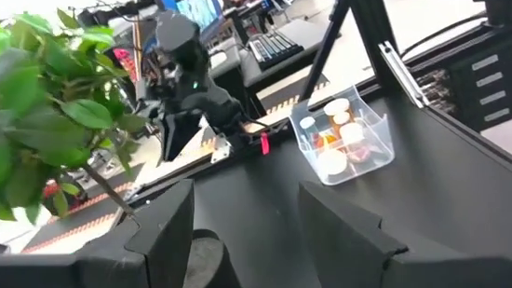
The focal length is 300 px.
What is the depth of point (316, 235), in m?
0.090
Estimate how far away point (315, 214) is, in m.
0.090
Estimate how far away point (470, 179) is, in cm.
39.2
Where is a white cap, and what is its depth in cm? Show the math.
Location: (338, 105)
Edge pixels: (324, 111), (348, 102)
Span in pixels = √((348 - 324)² + (111 - 102)²) = 26 px
True span ≈ 4.6 cm
Depth = focal length · true span / span in pixels = 300 · 4.6 / 26 = 53.1 cm
